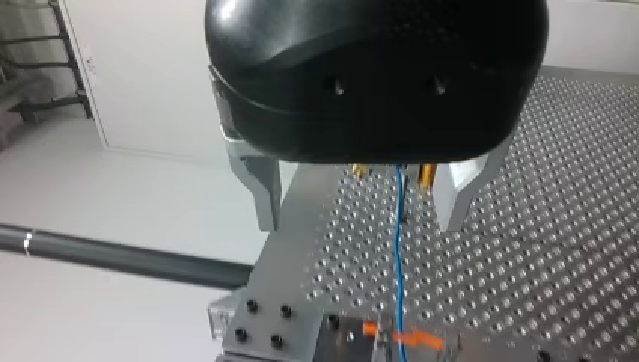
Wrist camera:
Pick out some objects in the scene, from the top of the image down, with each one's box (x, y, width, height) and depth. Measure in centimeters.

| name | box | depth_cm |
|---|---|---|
| black pipe | [50, 0, 43, 118] | 178.0 |
| black pipe | [11, 95, 73, 17] | 194.3 |
| black pipe | [0, 225, 253, 65] | 47.5 |
| orange plastic clamp | [363, 321, 82, 29] | 38.2 |

